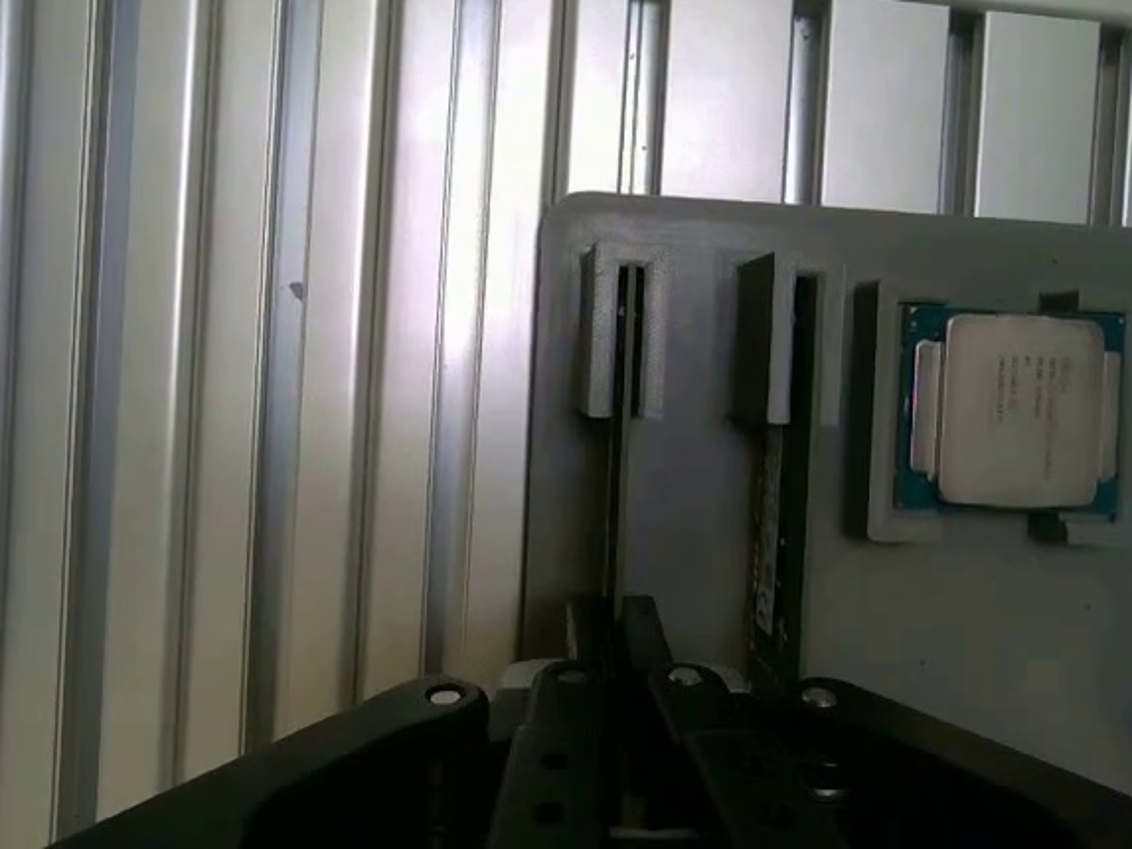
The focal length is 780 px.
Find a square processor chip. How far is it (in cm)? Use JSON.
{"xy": [1008, 393], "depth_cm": 16.6}
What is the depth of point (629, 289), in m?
0.154
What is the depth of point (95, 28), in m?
0.173
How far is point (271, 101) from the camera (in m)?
0.177
